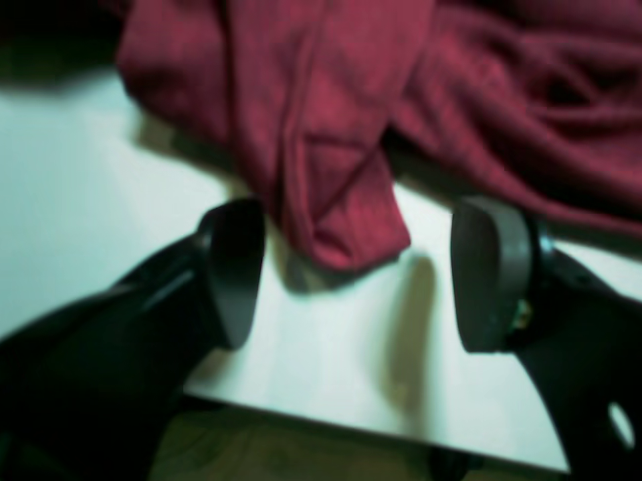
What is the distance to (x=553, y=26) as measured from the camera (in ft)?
0.411

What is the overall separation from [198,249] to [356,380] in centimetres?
8.9

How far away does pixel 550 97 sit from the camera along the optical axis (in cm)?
12.8

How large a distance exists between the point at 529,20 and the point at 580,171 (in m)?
0.059

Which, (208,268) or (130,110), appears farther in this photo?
(130,110)

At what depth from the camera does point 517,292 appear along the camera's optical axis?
0.073 meters

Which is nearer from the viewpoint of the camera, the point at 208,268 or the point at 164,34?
the point at 208,268

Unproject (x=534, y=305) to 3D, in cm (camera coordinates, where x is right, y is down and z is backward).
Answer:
(4.6, 1.4, -7.4)

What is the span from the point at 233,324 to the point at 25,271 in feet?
0.354

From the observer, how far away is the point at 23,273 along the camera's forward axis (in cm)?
15.0

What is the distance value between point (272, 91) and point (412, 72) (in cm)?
4.8

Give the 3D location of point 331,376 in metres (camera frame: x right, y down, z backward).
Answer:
(0.004, 0.053, -0.142)

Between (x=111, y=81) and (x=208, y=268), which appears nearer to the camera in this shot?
(x=208, y=268)

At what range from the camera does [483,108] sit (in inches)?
4.73

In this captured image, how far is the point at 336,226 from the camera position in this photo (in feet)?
0.424

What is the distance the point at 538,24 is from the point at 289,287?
13.6cm

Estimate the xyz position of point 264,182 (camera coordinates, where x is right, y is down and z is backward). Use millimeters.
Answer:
(-19, -20, -126)

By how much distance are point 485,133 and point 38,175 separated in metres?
0.166

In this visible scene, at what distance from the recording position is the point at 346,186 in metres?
0.128

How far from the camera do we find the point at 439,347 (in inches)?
5.48

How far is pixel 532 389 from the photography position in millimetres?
136
